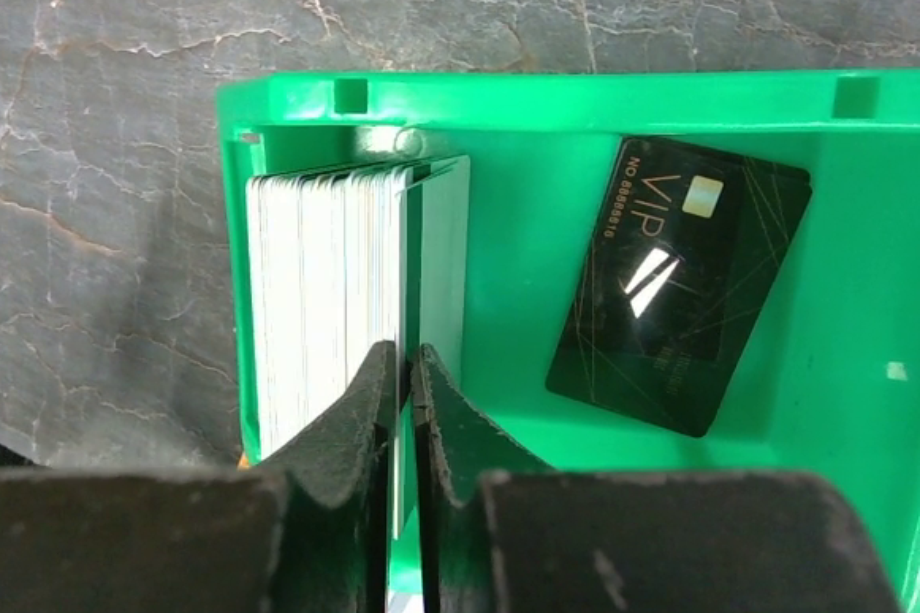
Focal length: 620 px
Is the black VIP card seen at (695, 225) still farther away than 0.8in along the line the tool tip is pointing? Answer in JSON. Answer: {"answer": true}
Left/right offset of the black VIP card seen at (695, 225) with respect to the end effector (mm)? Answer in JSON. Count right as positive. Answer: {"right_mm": 86}
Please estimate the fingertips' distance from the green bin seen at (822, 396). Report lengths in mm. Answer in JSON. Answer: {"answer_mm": 120}
